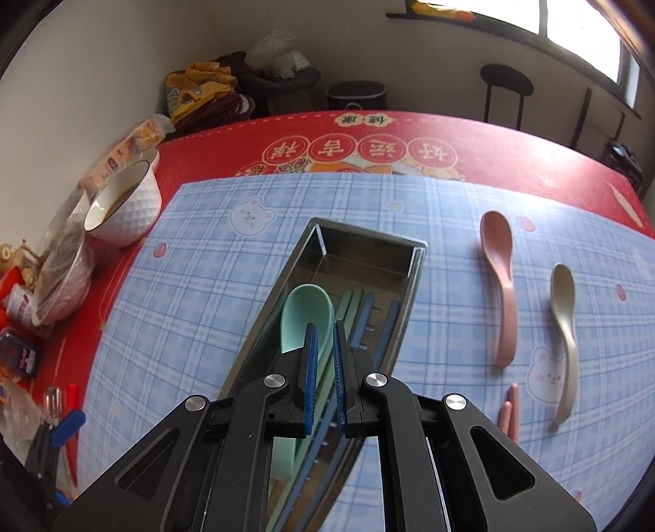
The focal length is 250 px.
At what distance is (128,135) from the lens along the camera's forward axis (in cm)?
43.5

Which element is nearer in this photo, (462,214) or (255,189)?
(462,214)

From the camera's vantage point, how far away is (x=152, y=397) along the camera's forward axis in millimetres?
183

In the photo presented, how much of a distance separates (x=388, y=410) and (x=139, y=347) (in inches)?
10.68

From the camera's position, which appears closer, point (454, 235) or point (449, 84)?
point (454, 235)

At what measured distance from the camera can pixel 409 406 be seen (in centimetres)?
6.4

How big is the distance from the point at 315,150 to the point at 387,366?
312 mm

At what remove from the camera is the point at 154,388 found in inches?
7.42

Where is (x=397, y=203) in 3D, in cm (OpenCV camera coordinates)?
(8.0, -7.4, 25.8)

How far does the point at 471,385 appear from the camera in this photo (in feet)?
0.504

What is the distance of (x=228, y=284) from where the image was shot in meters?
0.238

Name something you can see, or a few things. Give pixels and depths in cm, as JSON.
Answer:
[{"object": "bench", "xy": [197, 287], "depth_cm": 24.3}, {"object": "steel tray", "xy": [414, 282], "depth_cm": 16.4}, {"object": "pink spoon", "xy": [502, 278], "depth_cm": 17.6}, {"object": "green spoon", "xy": [305, 315], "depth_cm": 18.4}]

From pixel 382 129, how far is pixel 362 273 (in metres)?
0.268

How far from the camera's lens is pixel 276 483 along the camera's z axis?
13.6cm

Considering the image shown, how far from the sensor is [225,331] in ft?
0.694

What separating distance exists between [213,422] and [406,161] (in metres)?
0.335

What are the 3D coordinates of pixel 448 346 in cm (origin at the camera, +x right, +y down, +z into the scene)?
(9.8, 5.8, 17.4)
